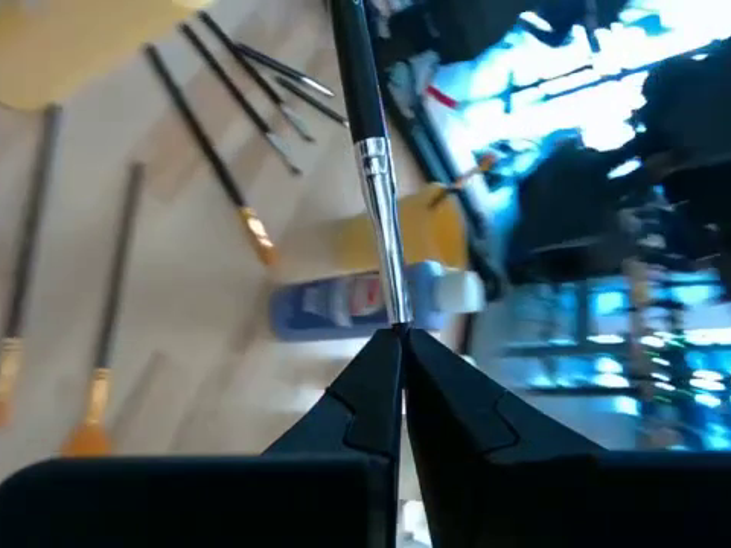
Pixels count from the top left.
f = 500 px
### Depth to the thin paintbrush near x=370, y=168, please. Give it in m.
Maybe 0.108 meters.

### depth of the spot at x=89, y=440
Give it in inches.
It's 10.5 inches away.

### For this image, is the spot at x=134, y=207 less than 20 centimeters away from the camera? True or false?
False.

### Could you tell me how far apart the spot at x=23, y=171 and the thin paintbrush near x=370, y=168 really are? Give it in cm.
roughly 23.7 centimeters

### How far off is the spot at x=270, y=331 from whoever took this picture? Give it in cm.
Roughly 39.5 centimeters.

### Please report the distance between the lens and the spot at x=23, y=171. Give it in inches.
Roughly 10.1 inches.

